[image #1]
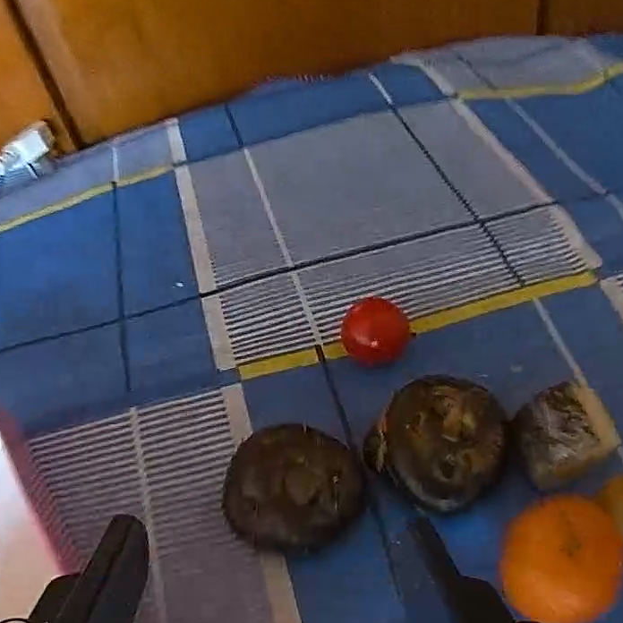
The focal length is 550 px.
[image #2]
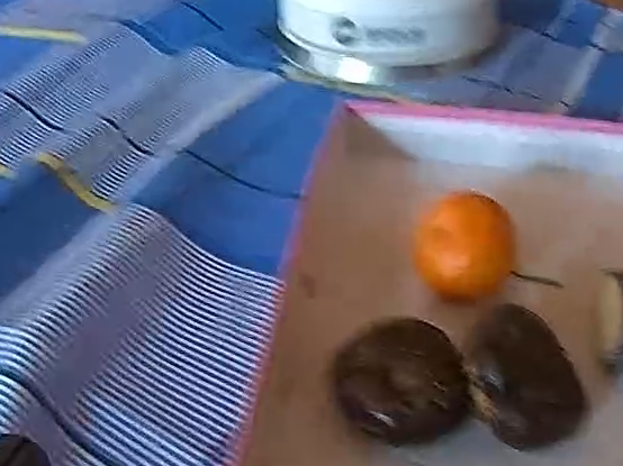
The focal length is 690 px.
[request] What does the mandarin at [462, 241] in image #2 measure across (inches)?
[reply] Approx. 1.6 in.
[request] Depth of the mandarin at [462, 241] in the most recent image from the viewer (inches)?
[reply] Approx. 9.9 in.
